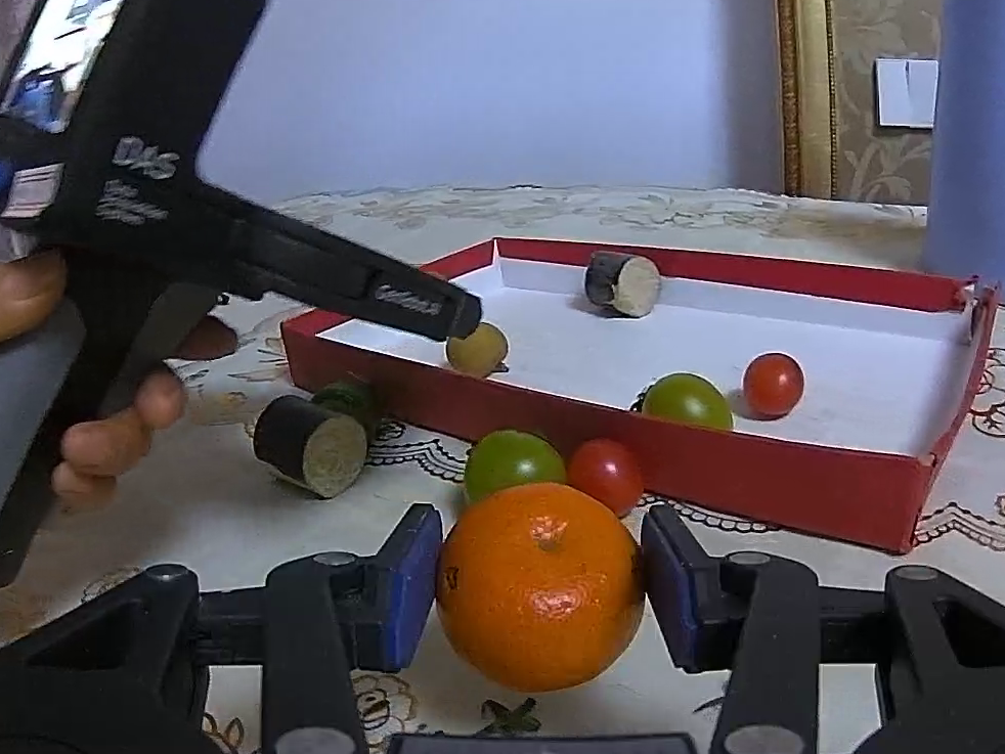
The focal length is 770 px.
Which direction, right or left, is a sideways-moving arm going if it passes over the orange seen at (540, 592) before the red cherry tomato seen at (774, 384)?
Right
If a sensor reports each object's distance from the lens in meters, which reading would be lower, the dark cut cylinder seen at (313, 449) or the orange seen at (540, 592)?
The orange
At a constant speed, which of the dark cut cylinder seen at (313, 449) or the orange seen at (540, 592) would the camera reach sooner if heading straight for it?
The orange
If the dark cut cylinder seen at (313, 449) is handed over to where the red cherry tomato seen at (774, 384) sits, which way does it travel in the image, right or left?
Right
Someone sees this photo reflected in a mirror. Which half, left or right, should they look at to find the part of the red tray seen at (887, 347)?
Left
After rotating the photo 90 degrees counterclockwise, is the dark cut cylinder seen at (313, 449) higher or lower than the orange seen at (540, 592)?
Lower
